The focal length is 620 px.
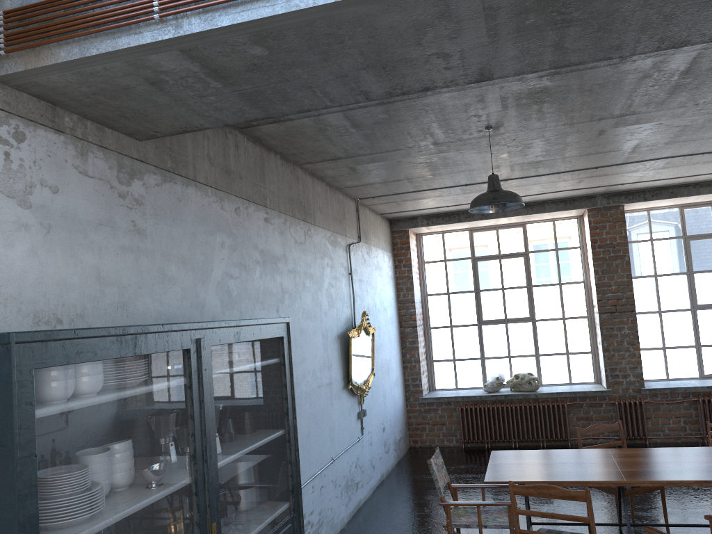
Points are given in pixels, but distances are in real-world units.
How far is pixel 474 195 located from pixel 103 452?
24.2 feet

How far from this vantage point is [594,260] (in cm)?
983

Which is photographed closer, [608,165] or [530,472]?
[530,472]

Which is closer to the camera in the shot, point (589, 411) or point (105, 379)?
point (105, 379)

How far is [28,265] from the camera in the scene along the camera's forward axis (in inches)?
111

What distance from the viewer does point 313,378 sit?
20.6ft

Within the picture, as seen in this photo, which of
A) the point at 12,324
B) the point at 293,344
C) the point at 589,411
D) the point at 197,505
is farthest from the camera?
the point at 589,411

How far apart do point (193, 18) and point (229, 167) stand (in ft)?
8.17

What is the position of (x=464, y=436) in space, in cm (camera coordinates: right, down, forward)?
(178, 279, 1016)

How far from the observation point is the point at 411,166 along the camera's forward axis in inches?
273

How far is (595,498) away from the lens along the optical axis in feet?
23.0

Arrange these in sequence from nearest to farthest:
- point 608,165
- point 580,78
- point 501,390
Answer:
point 580,78
point 608,165
point 501,390

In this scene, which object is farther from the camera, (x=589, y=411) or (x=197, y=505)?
(x=589, y=411)

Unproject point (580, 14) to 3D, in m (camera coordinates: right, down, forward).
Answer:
(0.93, -1.04, 2.54)

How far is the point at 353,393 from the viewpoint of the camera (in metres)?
7.58

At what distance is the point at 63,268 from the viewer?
119 inches

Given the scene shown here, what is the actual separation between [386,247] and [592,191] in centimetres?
331

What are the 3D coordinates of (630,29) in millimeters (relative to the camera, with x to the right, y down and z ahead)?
(1209, -1046, 2717)

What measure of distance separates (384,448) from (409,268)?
321 centimetres

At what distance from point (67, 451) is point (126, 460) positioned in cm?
34

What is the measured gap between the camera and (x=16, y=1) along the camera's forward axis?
2.68 m

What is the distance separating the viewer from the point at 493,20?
8.30ft

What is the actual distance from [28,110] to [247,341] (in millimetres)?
1646
